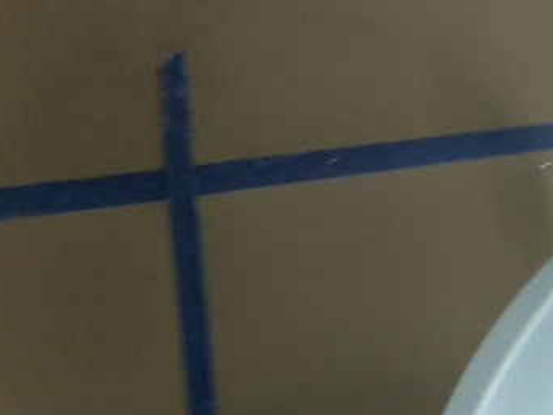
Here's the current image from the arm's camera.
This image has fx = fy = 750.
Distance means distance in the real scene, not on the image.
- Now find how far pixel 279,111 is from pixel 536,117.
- Looks like 9.7 cm.
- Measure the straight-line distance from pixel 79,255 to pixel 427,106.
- About 12.6 cm, straight-line.
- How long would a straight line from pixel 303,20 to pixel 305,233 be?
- It's about 7.0 cm.
